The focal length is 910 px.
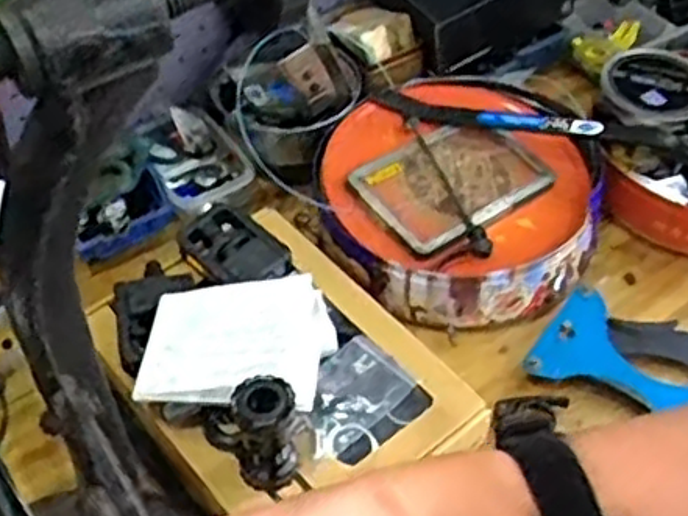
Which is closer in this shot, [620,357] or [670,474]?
[670,474]

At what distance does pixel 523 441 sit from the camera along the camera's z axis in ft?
1.04

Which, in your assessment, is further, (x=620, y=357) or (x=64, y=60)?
(x=620, y=357)

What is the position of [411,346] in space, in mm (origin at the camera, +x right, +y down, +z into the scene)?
(59, 78, 799)

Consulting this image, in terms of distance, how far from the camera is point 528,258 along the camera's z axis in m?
0.86

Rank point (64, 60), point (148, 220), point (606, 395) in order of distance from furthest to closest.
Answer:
1. point (148, 220)
2. point (606, 395)
3. point (64, 60)

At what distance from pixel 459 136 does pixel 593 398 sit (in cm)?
30.3

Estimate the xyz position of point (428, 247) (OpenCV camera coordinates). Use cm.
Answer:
(7.9, -1.0, 84.6)

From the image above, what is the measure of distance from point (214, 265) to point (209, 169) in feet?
0.66

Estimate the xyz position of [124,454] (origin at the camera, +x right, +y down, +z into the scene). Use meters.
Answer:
(-0.112, 0.100, 0.471)

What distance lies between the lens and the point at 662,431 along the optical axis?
0.32m

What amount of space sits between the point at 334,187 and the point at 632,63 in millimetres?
384

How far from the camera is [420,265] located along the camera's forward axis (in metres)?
0.83

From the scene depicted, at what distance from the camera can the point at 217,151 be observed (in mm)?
1024

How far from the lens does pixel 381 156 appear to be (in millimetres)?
921

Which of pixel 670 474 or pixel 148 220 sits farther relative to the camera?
pixel 148 220

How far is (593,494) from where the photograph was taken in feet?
0.97

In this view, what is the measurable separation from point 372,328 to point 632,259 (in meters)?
0.33

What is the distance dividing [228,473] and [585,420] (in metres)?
0.33

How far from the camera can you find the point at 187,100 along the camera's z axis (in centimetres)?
101.4

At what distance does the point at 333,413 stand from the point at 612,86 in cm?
50.0

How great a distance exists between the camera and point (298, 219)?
97.7cm

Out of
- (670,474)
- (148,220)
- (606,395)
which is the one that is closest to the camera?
(670,474)
